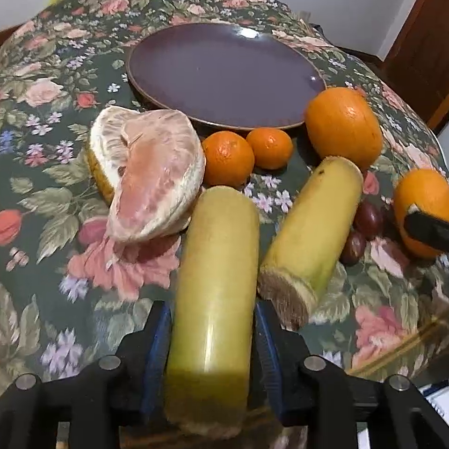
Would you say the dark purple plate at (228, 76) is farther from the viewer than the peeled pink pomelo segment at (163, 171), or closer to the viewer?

farther

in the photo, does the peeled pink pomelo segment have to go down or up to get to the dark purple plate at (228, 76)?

up

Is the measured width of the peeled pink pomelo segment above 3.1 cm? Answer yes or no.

Yes.

